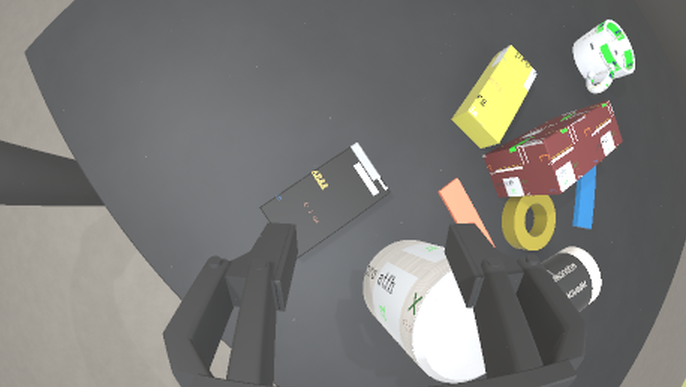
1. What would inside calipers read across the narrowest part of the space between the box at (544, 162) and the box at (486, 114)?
0.6 cm
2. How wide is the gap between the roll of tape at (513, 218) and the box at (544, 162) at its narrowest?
0.5 cm
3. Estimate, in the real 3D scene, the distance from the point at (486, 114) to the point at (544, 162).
6.7 cm
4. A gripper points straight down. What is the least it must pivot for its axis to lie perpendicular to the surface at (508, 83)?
0°
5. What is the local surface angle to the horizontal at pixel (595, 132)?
0°
